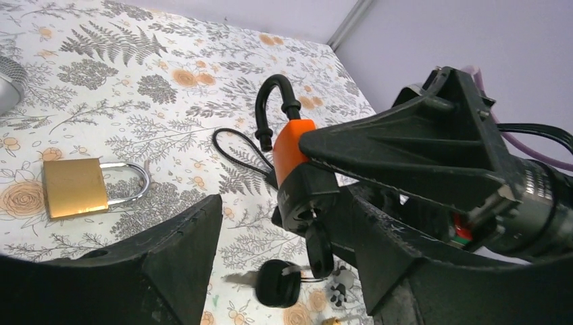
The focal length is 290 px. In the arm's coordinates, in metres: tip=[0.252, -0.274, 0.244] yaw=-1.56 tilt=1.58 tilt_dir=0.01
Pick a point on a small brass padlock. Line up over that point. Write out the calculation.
Small brass padlock: pixel (76, 194)
Spot straight below the gripper: (283, 202)
Error right in the picture ≈ -0.127 m
Error up in the picture ≈ 0.088 m
Picture right, in the arm's axes = (cos(yaw), sin(yaw)) = (cos(-1.56), sin(-1.56)) = (0.011, -1.000)
Picture up, in the arm's axes = (-sin(yaw), cos(yaw)) = (1.000, 0.011)
Move = error right × picture right + error up × picture up = -0.127 × (0.011, -1.000) + 0.088 × (1.000, 0.011) = (0.087, 0.128) m
New position = tip + move = (0.252, -0.274) + (0.087, 0.128) = (0.339, -0.146) m
Distance to move = √(0.087² + 0.128²) = 0.155 m
Lined up already (within 0.02 m)? 0.155 ≥ 0.02, so no
